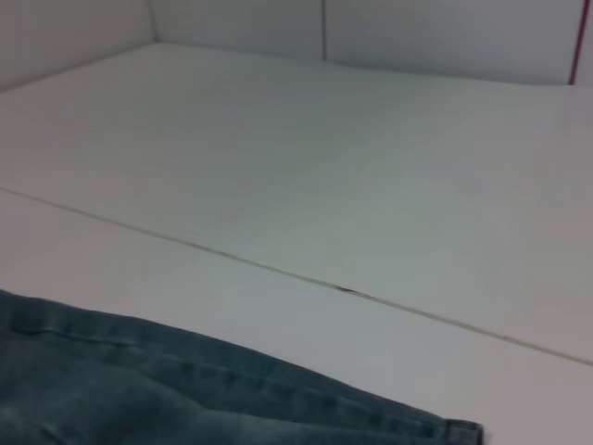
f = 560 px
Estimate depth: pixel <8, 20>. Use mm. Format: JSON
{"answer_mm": 864}
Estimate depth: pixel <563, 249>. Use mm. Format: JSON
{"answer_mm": 452}
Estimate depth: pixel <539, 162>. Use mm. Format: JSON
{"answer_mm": 599}
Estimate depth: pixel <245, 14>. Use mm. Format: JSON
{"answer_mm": 996}
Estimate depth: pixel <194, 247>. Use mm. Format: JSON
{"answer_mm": 474}
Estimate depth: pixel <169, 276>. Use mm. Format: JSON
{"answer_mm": 438}
